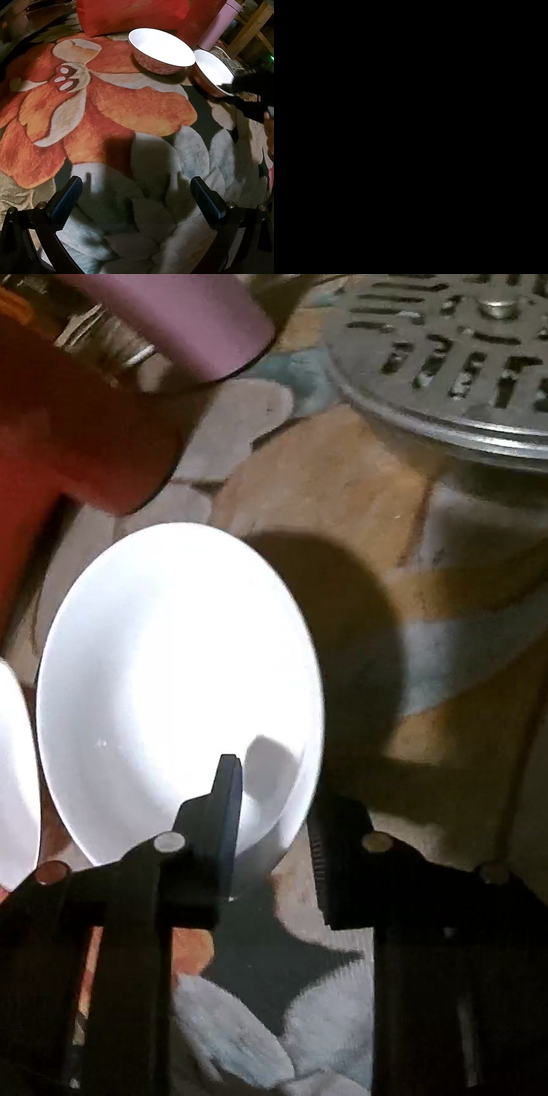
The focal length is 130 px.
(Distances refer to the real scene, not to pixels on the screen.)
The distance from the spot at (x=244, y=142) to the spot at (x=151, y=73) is 0.240 m.
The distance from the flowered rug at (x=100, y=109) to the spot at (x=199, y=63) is 0.214 m.
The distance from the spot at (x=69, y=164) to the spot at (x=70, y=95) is 0.093 m.
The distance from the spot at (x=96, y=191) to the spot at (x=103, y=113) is 0.094 m.
